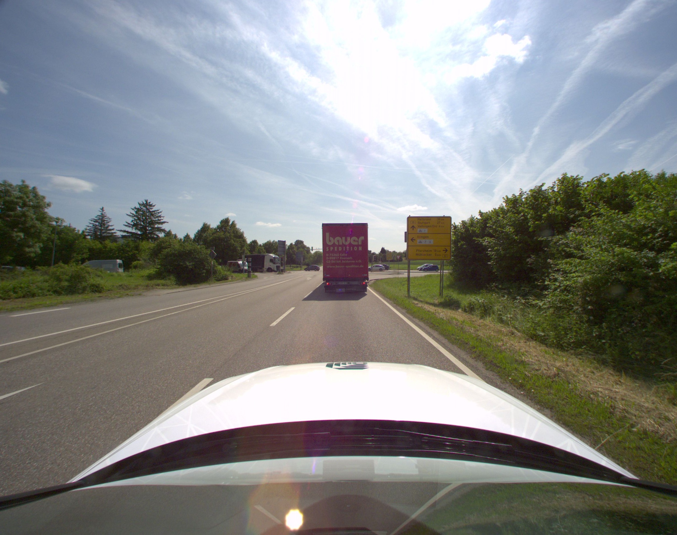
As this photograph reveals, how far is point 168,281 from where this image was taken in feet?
79.8

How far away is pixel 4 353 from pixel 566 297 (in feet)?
38.8

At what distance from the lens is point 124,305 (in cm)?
1036

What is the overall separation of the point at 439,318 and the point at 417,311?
1.30 m

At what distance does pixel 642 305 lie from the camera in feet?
14.8

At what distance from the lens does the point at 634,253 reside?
4.91 metres

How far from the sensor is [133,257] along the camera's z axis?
144 feet

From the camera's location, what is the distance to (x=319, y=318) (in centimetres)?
739

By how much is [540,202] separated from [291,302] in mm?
11267

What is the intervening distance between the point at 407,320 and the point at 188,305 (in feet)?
27.9

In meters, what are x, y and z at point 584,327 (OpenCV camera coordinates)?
(5.17, 1.30, 5.43)

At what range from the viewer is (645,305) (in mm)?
4488

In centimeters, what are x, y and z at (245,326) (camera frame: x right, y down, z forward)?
(-252, 154, 657)

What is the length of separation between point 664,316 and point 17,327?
14.2 metres

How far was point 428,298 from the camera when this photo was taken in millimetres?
14047

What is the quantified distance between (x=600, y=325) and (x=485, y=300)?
4700 mm

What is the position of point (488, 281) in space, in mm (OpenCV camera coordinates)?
(7996, 857, 13956)

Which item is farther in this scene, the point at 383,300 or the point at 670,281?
the point at 383,300

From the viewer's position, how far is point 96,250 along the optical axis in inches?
1684

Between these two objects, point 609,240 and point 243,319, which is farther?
point 243,319

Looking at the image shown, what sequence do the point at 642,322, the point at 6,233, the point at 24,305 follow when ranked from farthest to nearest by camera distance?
1. the point at 6,233
2. the point at 24,305
3. the point at 642,322

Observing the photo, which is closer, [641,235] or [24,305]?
[641,235]

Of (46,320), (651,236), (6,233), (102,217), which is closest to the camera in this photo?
(651,236)
